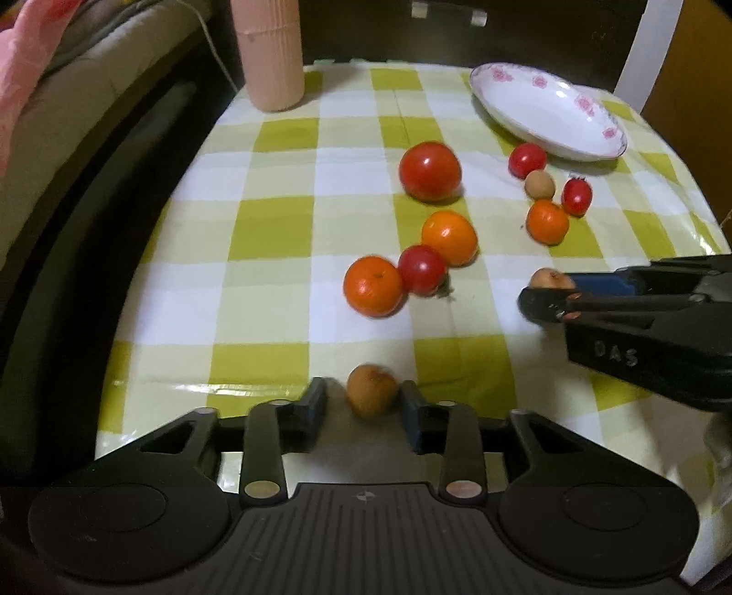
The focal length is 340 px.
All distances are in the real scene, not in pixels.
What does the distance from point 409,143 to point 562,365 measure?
0.709 feet

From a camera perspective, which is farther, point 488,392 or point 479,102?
point 479,102

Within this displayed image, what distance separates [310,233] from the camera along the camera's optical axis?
0.220 m

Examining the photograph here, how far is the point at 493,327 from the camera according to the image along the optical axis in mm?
193

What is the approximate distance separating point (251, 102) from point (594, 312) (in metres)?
0.344

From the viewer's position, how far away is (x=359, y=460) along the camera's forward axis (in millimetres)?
155

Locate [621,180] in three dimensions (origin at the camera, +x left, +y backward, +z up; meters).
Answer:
(-0.272, -0.268, 0.138)

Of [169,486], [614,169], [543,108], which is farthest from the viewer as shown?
[543,108]

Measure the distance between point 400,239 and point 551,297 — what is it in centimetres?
10.3

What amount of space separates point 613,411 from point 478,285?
0.401ft

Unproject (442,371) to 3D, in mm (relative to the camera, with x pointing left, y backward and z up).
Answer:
(-42, -179, -33)

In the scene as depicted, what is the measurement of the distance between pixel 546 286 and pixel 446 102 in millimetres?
249

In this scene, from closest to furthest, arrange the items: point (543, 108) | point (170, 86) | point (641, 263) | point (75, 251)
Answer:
point (75, 251) → point (641, 263) → point (170, 86) → point (543, 108)

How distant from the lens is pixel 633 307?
0.315ft

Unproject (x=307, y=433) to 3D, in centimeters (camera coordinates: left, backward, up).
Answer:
(1.8, -10.4, -4.0)

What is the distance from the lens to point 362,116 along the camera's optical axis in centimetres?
29.2

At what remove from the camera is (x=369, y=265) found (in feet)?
0.593

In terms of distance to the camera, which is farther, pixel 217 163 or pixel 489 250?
pixel 217 163

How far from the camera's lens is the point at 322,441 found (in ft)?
0.523

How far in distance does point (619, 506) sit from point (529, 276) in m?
0.188

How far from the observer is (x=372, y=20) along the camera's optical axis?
1.006ft

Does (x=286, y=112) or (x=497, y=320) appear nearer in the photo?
(x=497, y=320)

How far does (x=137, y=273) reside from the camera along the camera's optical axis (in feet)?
0.648
